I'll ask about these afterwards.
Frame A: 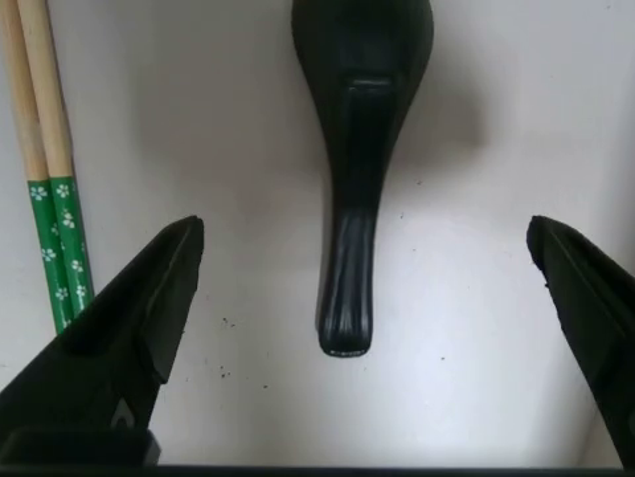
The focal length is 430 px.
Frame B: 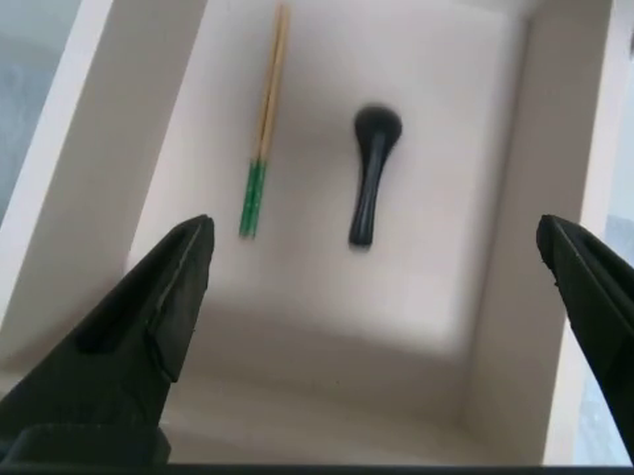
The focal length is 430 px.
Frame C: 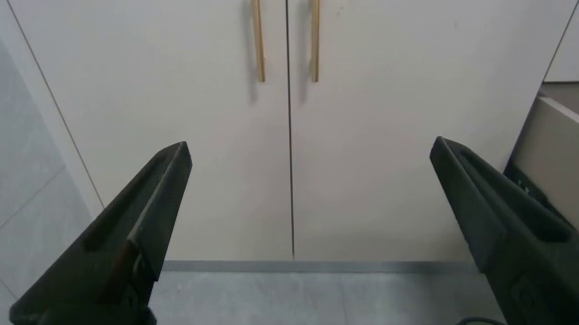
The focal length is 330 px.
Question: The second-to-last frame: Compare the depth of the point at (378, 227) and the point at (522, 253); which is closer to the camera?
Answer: The point at (522, 253)

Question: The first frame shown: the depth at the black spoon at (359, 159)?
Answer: ~6.0 inches

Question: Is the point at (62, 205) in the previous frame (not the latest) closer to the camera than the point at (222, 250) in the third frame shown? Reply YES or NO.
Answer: YES

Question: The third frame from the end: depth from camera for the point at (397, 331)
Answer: ~7.5 inches

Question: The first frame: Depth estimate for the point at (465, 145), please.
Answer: ~6.6 inches

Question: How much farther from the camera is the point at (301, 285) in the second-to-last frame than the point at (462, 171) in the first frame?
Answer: 9.3 inches

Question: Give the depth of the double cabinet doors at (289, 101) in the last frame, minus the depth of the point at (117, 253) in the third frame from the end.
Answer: 14.8 inches

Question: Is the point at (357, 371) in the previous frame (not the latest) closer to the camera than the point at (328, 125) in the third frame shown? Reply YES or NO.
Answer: YES

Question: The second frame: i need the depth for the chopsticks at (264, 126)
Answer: ~17.0 inches

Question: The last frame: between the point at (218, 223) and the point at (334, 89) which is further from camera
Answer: The point at (218, 223)

